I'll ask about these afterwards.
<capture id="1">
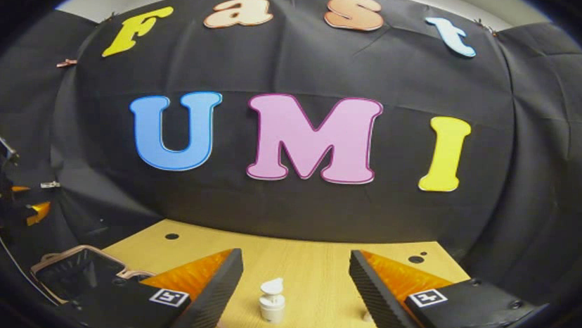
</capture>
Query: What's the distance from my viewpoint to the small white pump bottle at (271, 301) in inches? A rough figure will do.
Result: Looks like 12 in.
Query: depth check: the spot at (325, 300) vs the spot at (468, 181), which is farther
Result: The spot at (468, 181) is further.
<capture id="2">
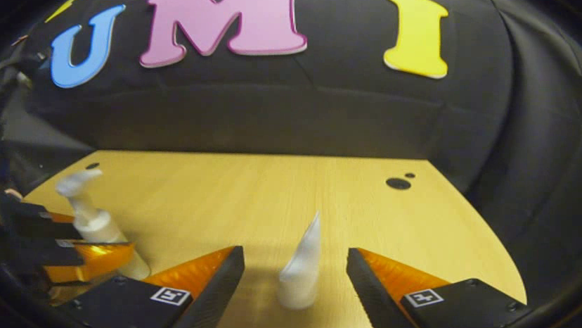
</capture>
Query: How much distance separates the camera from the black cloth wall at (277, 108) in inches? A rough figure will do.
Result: That's 19 in.
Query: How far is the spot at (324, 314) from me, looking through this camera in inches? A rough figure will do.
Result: 6 in, roughly.
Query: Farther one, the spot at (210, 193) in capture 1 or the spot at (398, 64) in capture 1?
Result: The more distant is the spot at (210, 193) in capture 1.
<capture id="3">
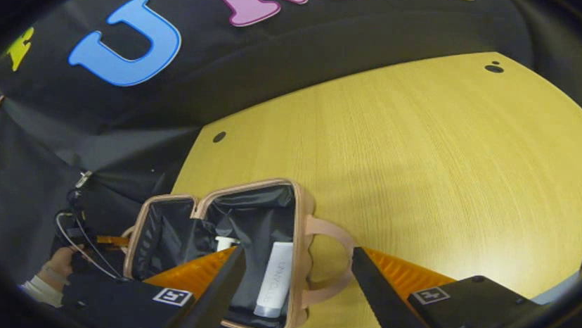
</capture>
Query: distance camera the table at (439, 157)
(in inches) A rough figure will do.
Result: The depth is 12 in.
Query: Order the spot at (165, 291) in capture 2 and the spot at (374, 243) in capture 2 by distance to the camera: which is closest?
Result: The spot at (165, 291) in capture 2, it seems.
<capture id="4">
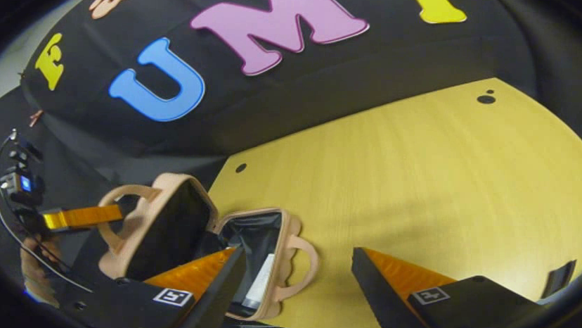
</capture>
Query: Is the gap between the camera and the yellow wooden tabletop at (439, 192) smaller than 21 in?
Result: Yes.
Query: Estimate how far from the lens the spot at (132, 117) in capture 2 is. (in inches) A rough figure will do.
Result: Roughly 19 in.
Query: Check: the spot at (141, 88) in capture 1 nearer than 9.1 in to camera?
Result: No.
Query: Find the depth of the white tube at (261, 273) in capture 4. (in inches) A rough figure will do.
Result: It's roughly 15 in from the lens.
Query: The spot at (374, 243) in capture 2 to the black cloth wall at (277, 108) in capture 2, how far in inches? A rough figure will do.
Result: The distance is about 15 in.
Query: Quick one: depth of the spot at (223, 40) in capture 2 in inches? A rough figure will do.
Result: It's 14 in away.
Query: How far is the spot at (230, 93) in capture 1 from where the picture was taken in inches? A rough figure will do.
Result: About 23 in.
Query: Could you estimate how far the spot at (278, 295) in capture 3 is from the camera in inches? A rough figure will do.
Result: I'd estimate 10 in.
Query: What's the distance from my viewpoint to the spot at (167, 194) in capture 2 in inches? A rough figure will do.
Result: About 14 in.
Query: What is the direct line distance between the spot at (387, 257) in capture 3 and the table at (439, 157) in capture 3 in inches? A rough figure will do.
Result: Just about 11 in.
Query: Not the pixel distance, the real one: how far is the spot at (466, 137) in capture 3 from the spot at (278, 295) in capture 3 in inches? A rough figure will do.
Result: 18 in or so.
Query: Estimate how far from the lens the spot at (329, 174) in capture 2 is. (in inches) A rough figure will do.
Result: About 18 in.
